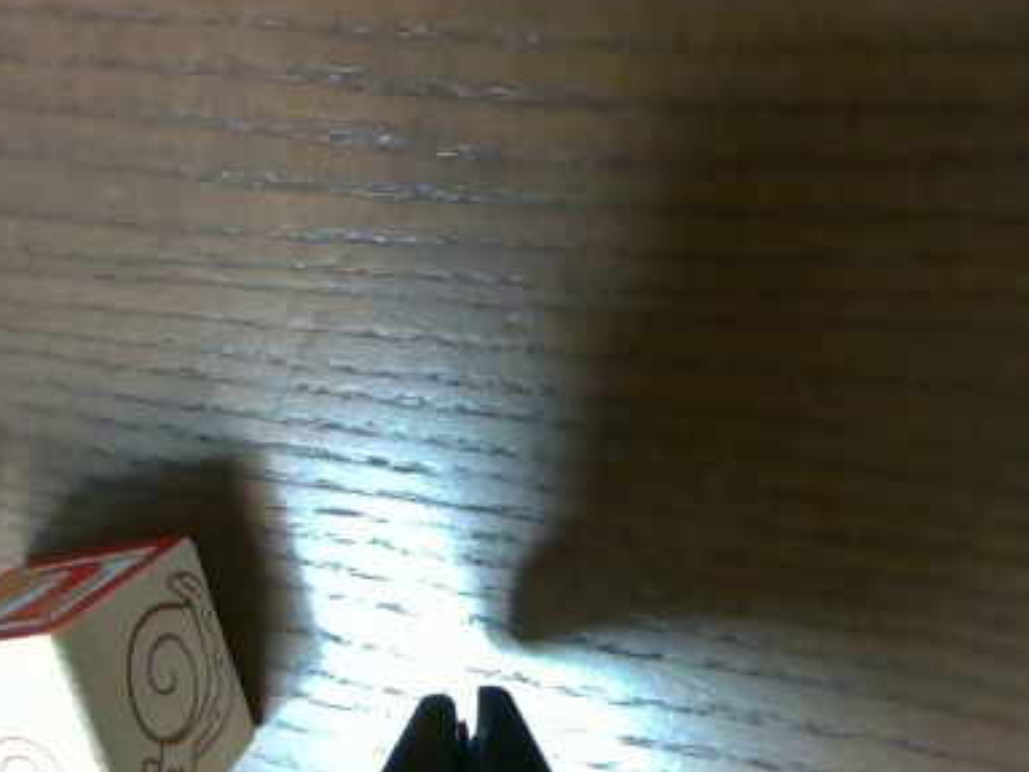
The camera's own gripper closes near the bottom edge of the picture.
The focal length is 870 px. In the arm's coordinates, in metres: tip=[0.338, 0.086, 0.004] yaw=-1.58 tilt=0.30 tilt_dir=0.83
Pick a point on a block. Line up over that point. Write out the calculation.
Block: at (62, 727)
Where the gripper would land: (479, 691)
Offset right in the picture ≈ -0.039 m
Offset up in the picture ≈ 0.006 m (measured parallel to the ground, though from here the point appears below the landing spot)
Picture right, in the arm's axes = (cos(yaw), sin(yaw)) = (cos(-1.58), sin(-1.58)) = (-0.009, -1.000)
Picture up, in the arm's axes = (-sin(yaw), cos(yaw)) = (1.000, -0.009)
Move = offset right · picture right + offset up · picture up = -0.039 · (-0.009, -1.000) + 0.006 · (1.000, -0.009) = (0.006, 0.039) m
Target = tip + move = (0.338, 0.086) + (0.006, 0.039) = (0.344, 0.125) m
Length of the move = √(0.006² + 0.039²) = 0.039 m
Lined up before the move (within 0.02 m)? 0.039 ≥ 0.02, so no
